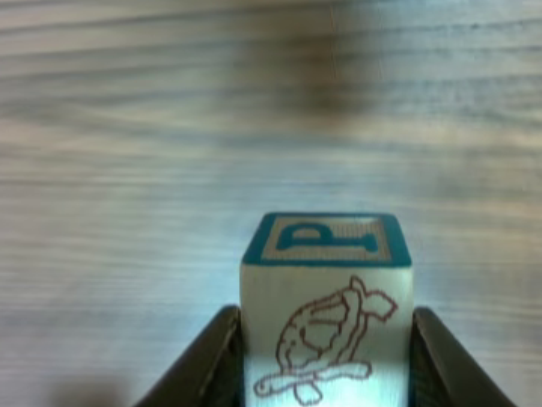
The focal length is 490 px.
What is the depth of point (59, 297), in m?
0.17
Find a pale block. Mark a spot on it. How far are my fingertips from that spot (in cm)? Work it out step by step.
Where the fingertips would meet: pixel (324, 335), depth ≈ 9.5 cm
Pale block: pixel (327, 272), depth ≈ 8.6 cm
Ahead = object depth - fingertip depth = 8.6 - 9.5 = -0.9 cm
Right of the fingertips ≈ 0.1 cm
Down from the fingertips ≈ -1.5 cm
Distance = √(ahead² + right² + down²) = √((-0.9)² + 0.1² + (-1.5)²) = 1.8 cm
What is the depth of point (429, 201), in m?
0.15
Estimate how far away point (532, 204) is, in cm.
15.6
